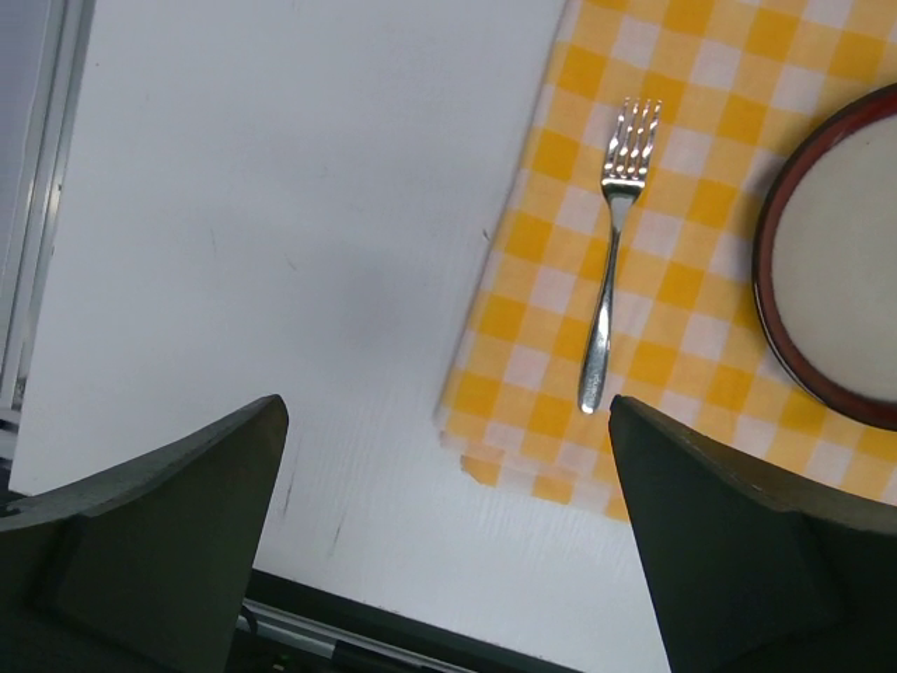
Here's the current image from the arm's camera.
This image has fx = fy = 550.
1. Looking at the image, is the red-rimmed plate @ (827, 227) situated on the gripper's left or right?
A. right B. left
A
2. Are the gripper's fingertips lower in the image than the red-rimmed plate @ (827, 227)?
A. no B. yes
B
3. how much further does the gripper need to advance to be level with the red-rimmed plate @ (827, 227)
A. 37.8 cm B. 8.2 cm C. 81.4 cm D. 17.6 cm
D
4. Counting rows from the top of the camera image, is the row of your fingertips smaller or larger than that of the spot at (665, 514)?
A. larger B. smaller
B
